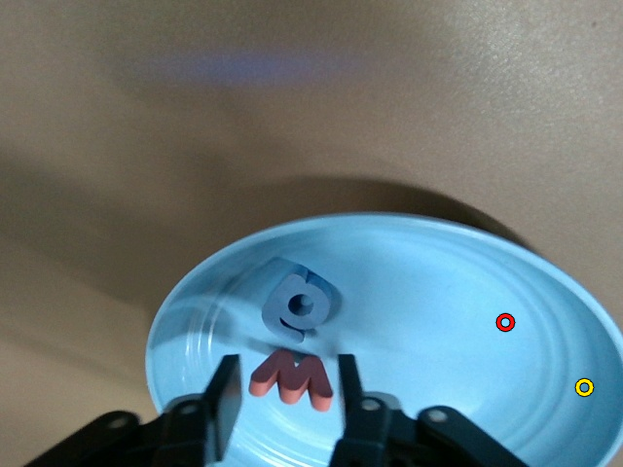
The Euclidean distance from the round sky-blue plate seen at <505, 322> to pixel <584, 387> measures 4.3 cm.
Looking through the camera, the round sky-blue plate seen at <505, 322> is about 15.1 cm away.
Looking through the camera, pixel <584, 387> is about 15.2 cm away.
